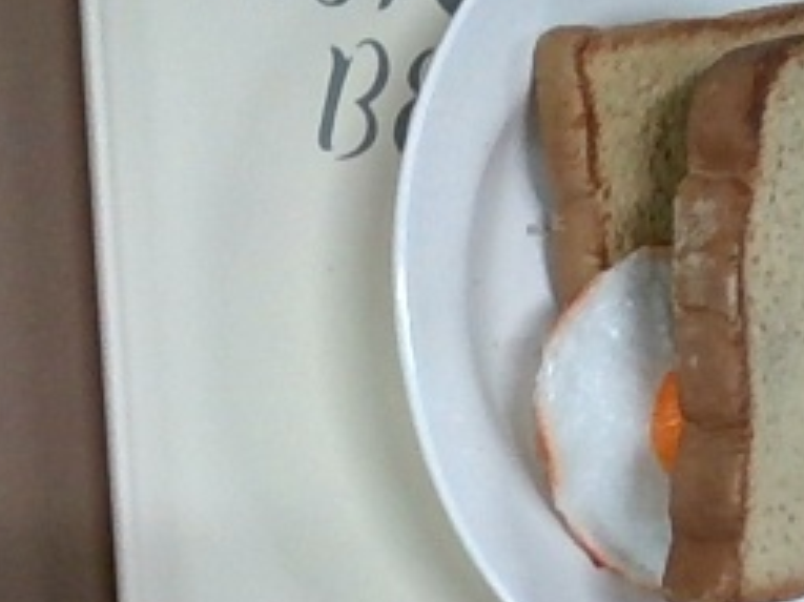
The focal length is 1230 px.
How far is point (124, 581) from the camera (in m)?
0.268
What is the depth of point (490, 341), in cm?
31.7
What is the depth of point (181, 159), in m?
0.281
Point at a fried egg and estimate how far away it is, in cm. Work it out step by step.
Position in the image: (603, 392)
Edges: (599, 274), (611, 567)
Size in pixels = sqrt((611 - 599)^2 + (567 - 274)^2) = 293 px
Actual size ≈ 7.5 cm
Depth = focal length * actual size / size in pixels = 1230 * 7.5 / 293 = 31.5 cm
